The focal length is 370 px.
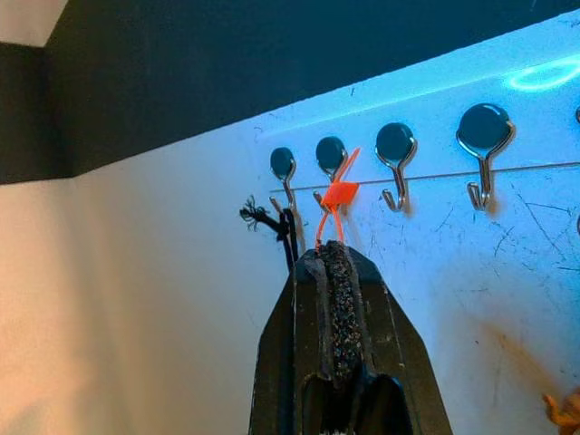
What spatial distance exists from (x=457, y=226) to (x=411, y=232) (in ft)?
0.08

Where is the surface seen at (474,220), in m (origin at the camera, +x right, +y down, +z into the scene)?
(0.085, 0.003, 0.168)

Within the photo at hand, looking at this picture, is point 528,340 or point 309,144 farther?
point 309,144

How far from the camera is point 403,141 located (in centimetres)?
17.8

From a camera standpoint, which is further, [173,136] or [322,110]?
[173,136]

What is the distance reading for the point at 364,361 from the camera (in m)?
0.07

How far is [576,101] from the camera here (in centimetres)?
12.9

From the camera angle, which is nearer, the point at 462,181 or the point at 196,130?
the point at 462,181

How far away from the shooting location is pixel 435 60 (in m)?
0.17

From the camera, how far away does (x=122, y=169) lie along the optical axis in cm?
47.9

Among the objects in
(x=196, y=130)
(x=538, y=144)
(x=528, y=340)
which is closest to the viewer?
(x=538, y=144)

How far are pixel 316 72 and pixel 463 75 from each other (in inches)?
3.50

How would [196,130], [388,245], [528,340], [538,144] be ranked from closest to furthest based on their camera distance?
[538,144]
[528,340]
[388,245]
[196,130]

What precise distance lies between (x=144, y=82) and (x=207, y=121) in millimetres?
125

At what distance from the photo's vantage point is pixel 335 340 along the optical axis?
7.2cm

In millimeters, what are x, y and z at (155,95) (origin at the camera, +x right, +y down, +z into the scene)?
(-140, -122, 378)

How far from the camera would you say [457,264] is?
0.18m

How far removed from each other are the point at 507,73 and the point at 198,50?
9.54 inches

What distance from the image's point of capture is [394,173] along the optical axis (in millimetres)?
188

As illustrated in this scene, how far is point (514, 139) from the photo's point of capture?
5.74 inches

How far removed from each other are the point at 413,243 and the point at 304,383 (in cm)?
14.5

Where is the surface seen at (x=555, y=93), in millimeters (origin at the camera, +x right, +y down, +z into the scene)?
(97, -44, 133)

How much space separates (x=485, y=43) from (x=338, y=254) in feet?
0.38
